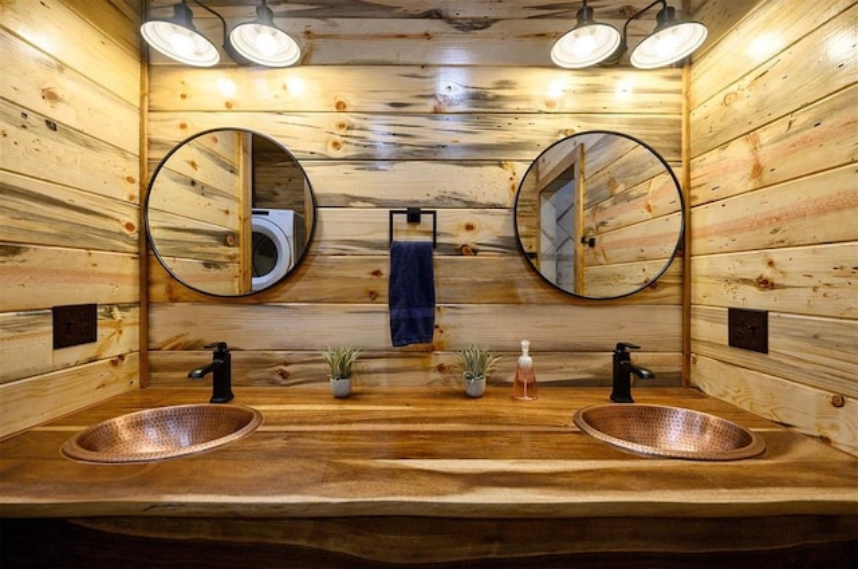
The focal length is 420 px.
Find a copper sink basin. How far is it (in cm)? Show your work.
Position in the image: (161, 433)
Edges: (62, 449), (260, 417)
Span in pixels = sqrt((260 - 62)^2 + (449 - 417)^2) = 201 px
Real span: about 58.5 cm
Distance from the camera = focal length * real span / span in pixels = 420 * 58.5 / 201 = 122.2 cm
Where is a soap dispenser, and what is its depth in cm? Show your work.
Position in the image: (524, 376)
Edges: (524, 400), (526, 340)
Span in pixels = sqrt((526 - 524)^2 + (400 - 340)^2) = 60 px
Real span: about 19.1 cm
Distance from the camera = focal length * real span / span in pixels = 420 * 19.1 / 60 = 133.7 cm
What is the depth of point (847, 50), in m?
0.996
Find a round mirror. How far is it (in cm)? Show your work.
Position in the image: (229, 212)
Edges: (146, 204), (314, 221)
Span in pixels = sqrt((314 - 146)^2 + (221 - 204)^2) = 169 px
Real span: about 56.6 cm
Distance from the camera = focal length * real span / span in pixels = 420 * 56.6 / 169 = 140.7 cm
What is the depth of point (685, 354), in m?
1.451
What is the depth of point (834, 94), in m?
1.022
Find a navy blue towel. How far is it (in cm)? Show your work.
Position in the image: (410, 292)
Edges: (410, 241), (412, 343)
Span in pixels = sqrt((412 - 410)^2 + (343 - 241)^2) = 102 px
Real span: about 33.6 cm
Distance from the camera = focal length * real span / span in pixels = 420 * 33.6 / 102 = 138.4 cm
